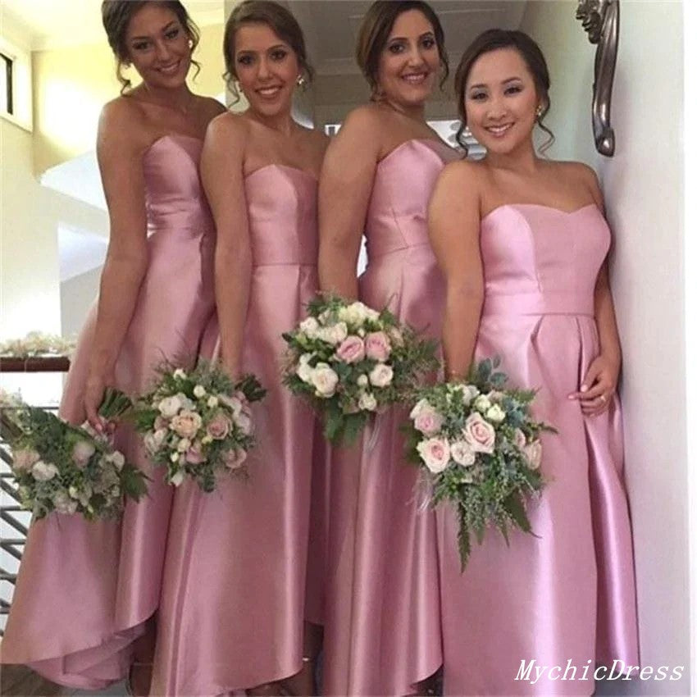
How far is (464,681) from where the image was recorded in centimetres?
154

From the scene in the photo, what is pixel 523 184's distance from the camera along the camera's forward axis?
5.20 feet

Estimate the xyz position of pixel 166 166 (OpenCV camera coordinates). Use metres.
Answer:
(-0.41, -0.41, 1.77)

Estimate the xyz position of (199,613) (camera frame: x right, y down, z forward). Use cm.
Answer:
(-32, 56, 166)

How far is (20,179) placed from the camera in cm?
275

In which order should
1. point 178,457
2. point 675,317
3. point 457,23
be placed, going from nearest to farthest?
point 675,317
point 178,457
point 457,23

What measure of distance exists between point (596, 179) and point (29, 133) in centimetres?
198

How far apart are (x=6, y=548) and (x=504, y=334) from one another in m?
1.45

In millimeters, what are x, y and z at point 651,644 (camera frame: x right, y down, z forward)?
(551, 539, 1421)

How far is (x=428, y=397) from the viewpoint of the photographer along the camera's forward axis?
1402 millimetres

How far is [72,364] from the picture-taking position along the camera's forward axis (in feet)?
5.95

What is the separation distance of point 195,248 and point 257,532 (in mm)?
657

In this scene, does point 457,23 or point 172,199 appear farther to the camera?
point 457,23

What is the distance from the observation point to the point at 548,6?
2281 millimetres

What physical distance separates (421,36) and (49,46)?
148cm

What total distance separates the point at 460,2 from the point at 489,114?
1196mm

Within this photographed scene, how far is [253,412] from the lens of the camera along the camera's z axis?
67.5 inches

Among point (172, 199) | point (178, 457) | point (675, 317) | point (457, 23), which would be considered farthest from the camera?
point (457, 23)

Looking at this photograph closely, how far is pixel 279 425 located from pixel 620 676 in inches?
33.8

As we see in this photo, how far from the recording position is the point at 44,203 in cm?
285

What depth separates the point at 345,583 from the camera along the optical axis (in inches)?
65.9

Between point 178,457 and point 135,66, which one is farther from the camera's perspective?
point 135,66

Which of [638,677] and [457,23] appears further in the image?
[457,23]
